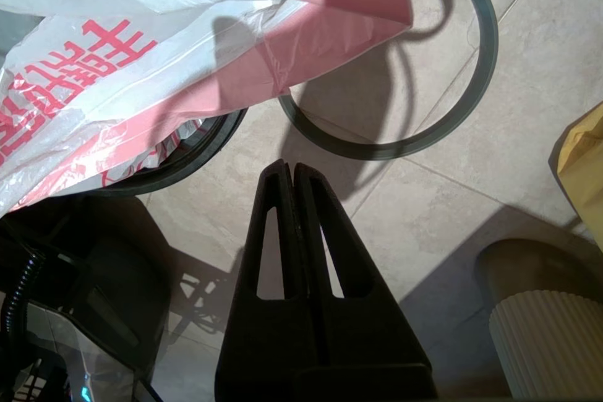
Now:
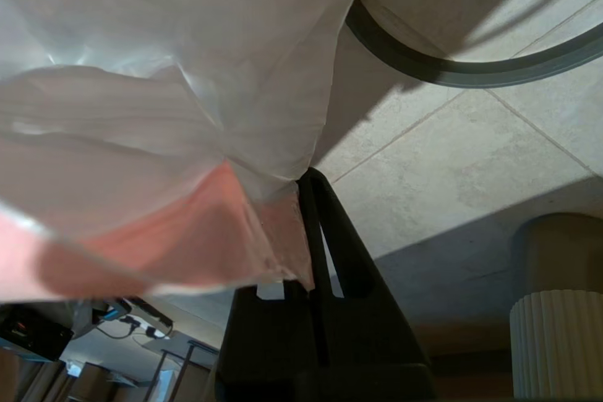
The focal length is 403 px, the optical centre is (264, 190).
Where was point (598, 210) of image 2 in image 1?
[522, 232]
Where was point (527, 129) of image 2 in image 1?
[444, 181]
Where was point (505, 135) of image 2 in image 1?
[432, 188]
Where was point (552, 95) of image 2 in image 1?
[449, 153]
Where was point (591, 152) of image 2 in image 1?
[493, 188]
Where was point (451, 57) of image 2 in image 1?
[375, 142]
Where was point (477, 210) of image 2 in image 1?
[438, 255]
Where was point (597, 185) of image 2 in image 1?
[510, 212]
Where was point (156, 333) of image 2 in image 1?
out of view
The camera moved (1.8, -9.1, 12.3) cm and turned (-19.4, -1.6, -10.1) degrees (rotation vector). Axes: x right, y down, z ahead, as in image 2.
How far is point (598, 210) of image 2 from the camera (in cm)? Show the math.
In image 1: (522, 232)
Lens distortion: small
Without the rotation = (522, 232) rotated by (19.4, 1.6, 10.1) degrees = (540, 141)
Shift in y = 141 - 210 = -69 px
Pixels from centre = 141 - 190 = -49 px
Depth = (focal length * move down - pixels from centre * move ahead) / shift = (403 * (-9.1) - (-49) * 12.3) / (-69) = (-3667.3 - (-602.7)) / (-69) = -3064.6 / (-69) = 44.4 cm
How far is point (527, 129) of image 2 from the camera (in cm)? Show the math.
In image 1: (444, 181)
Lens distortion: small
Without the rotation = (444, 181) rotated by (19.4, 1.6, 10.1) degrees = (479, 74)
Shift in y = 74 - 129 = -55 px
Pixels from centre = 74 - 190 = -116 px
Depth = (focal length * move down - pixels from centre * move ahead) / shift = (403 * (-9.1) - (-116) * 12.3) / (-55) = (-3667.3 - (-1426.8)) / (-55) = -2240.5 / (-55) = 40.7 cm
